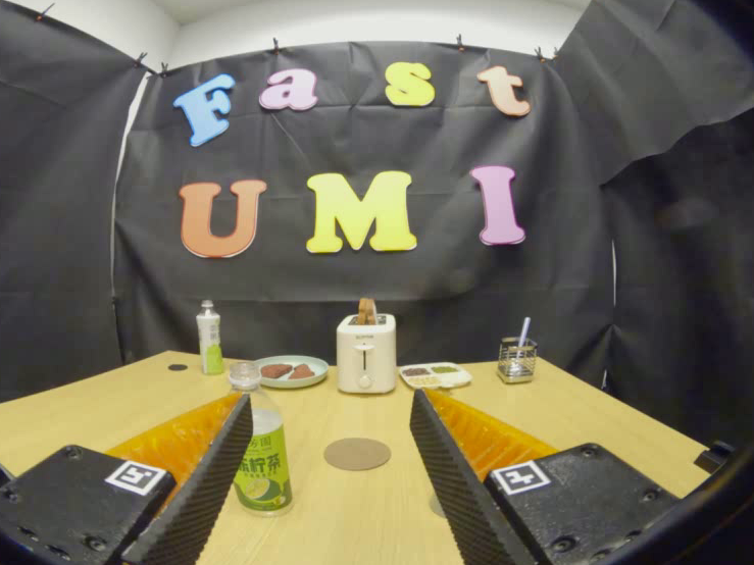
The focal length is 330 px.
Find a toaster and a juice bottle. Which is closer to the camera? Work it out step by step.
Toaster: at (366, 355), depth ~ 63.2 cm
Juice bottle: at (263, 448), depth ~ 24.2 cm
Comparison: 24.2 < 63.2
Closer to the camera: juice bottle
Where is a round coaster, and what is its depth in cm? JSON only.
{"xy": [357, 454], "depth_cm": 37.7}
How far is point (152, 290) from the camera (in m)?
0.959
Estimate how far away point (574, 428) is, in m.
0.345
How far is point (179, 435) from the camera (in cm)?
9.5
